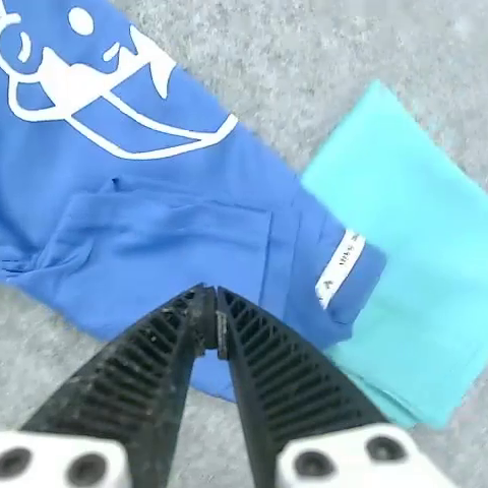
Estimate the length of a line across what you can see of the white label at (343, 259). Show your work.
Physical size ≈ 4.0 cm
Edge pixels: (320, 302), (358, 234)
Size in the image = √((358 - 320)² + (302 - 234)²) = 78 px
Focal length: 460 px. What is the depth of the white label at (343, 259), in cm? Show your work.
Distance from the camera = focal length · physical size / size in the image = 460 · 4.0 / 78 = 23.6 cm
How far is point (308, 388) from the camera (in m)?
0.10
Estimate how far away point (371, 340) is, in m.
0.27
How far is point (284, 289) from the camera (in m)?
0.23
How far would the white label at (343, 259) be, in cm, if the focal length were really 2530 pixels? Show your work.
Distance from the camera = focal length · physical size / size in the image = 2530 · 4.0 / 78 = 129.7 cm
